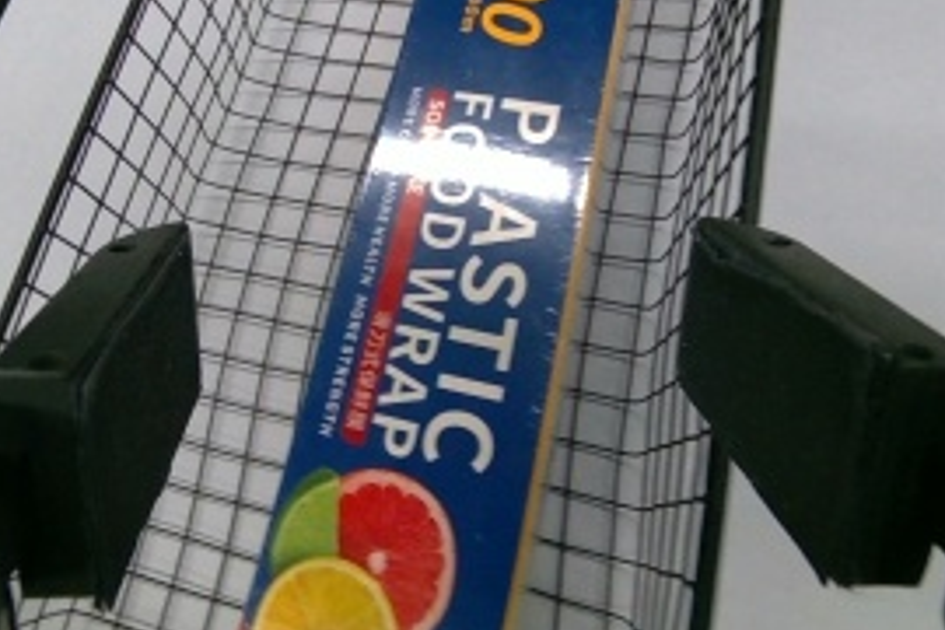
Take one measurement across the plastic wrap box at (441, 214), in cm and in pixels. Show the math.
True size ≈ 5.0 cm
Edges: (359, 196), (577, 245)
Apparent size = √((577 − 359)² + (245 − 196)²) = 223 px
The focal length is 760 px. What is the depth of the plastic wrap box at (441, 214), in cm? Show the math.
Depth = focal length × true size ÷ apparent size = 760 × 5.0 ÷ 223 = 17.0 cm
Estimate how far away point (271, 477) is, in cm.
21.7
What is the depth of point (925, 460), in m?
0.065
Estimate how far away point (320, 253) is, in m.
0.238
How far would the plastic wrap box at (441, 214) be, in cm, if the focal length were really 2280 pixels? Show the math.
Depth = focal length × true size ÷ apparent size = 2280 × 5.0 ÷ 223 = 51.1 cm
